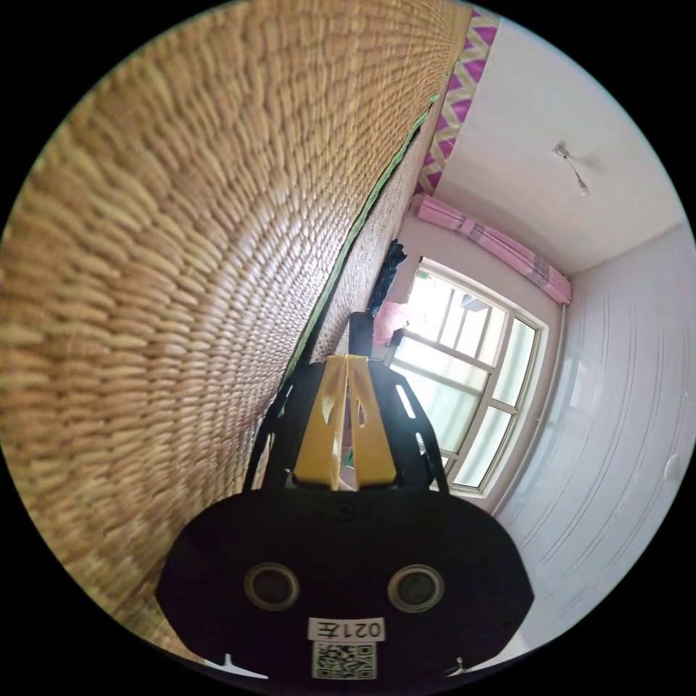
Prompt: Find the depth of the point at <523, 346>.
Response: I'd say 2.04 m.

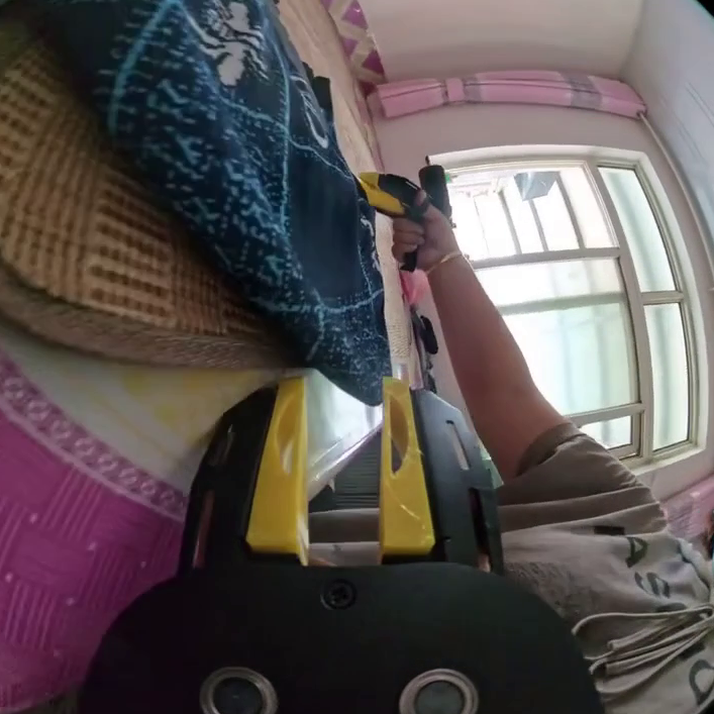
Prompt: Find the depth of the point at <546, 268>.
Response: I'd say 1.64 m.

